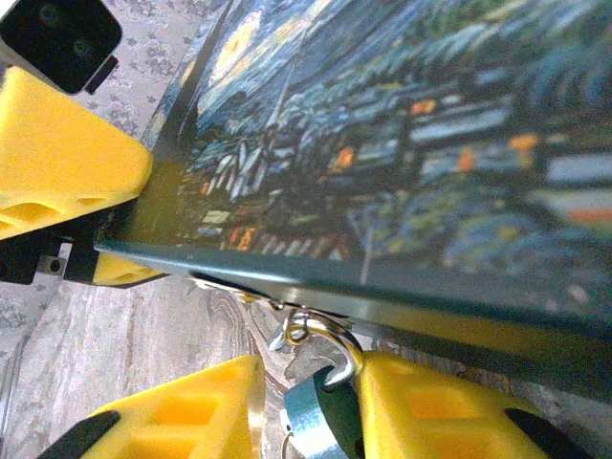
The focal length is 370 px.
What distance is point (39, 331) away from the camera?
0.504m

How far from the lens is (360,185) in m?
0.039

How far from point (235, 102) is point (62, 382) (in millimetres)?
367

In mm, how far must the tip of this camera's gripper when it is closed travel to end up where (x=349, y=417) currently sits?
19

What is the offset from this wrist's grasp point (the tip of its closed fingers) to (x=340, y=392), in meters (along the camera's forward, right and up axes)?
(0.009, 0.008, -0.009)

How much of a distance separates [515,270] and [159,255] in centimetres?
7.0

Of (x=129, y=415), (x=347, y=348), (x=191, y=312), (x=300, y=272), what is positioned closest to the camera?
(x=300, y=272)

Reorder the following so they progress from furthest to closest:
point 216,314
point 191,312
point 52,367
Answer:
point 52,367, point 191,312, point 216,314

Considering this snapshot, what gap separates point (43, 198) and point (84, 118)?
0.077 feet

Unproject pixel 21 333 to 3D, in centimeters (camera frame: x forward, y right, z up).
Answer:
(58.3, -45.1, -16.3)

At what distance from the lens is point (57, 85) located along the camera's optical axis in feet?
0.544

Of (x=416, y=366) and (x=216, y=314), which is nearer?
(x=416, y=366)

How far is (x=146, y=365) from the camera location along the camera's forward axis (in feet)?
0.742

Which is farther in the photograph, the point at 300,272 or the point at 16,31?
the point at 16,31

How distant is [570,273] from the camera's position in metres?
0.023

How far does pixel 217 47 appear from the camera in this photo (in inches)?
4.50

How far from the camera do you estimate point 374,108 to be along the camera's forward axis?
4.2cm

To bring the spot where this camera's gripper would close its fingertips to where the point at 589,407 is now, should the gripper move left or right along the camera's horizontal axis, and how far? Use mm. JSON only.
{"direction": "right", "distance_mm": 56}

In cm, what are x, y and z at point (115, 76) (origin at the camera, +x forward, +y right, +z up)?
(57.2, -29.7, 23.8)

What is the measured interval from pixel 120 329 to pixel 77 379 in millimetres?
71

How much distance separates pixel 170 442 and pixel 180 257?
30 mm

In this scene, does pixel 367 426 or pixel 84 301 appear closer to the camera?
pixel 367 426

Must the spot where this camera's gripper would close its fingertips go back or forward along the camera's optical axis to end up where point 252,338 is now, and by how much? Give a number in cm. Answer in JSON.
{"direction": "forward", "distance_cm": 7.1}

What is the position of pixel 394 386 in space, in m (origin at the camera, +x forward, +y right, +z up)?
(0.072, 0.017, -0.030)

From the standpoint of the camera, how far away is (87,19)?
163mm

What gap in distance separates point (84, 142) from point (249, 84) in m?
0.053

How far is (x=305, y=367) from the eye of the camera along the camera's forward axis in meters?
0.135
